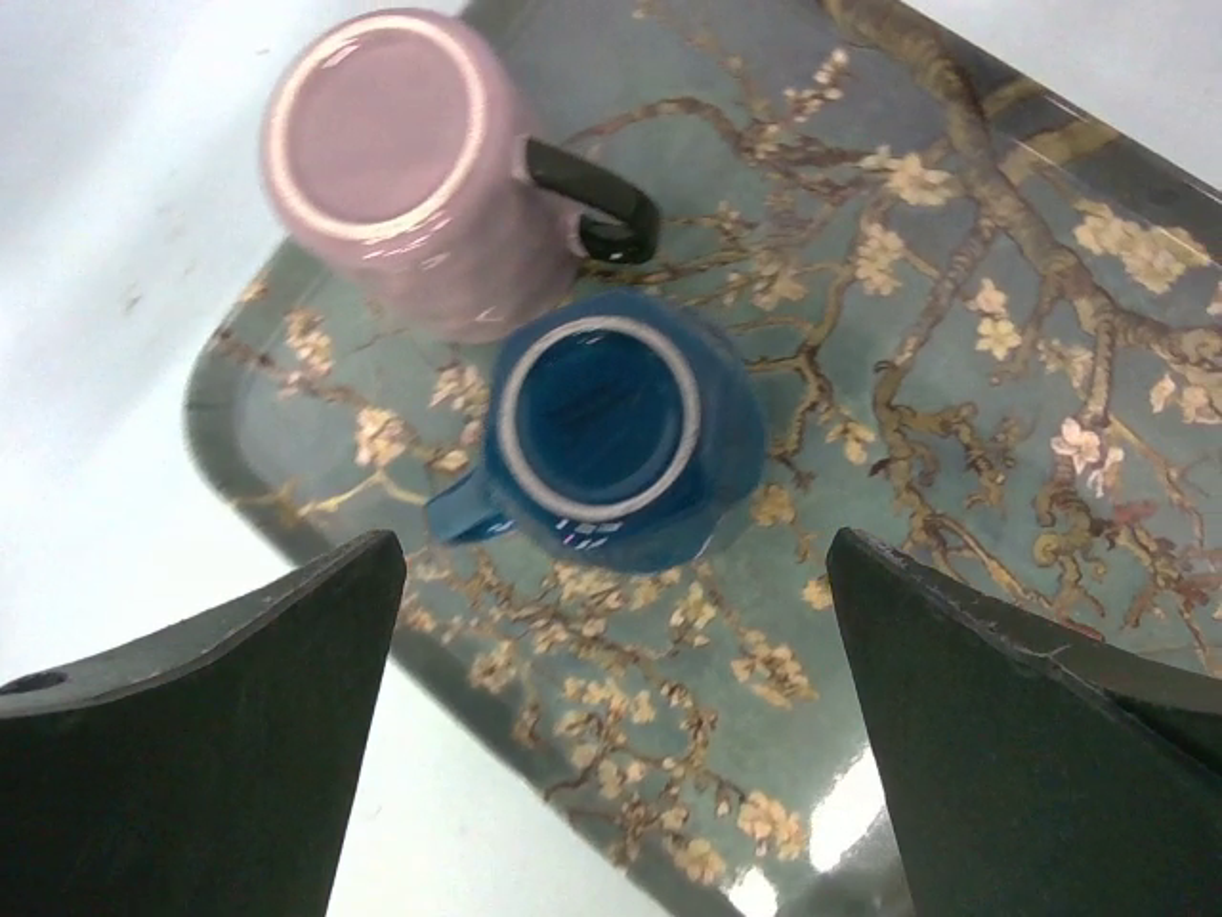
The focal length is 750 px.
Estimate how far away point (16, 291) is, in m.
0.346
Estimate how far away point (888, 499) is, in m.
0.267
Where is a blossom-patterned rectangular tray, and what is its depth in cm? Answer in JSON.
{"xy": [961, 281], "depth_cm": 27.0}
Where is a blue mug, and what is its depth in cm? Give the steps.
Location: (625, 438)
Edges: (582, 563), (626, 291)
Size in pixels = √((626 − 582)² + (563 − 291)²) = 276 px
True size ≈ 6.6 cm
Distance from the camera = focal length × true size / size in pixels = 750 × 6.6 / 276 = 17.9 cm
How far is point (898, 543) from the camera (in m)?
0.265
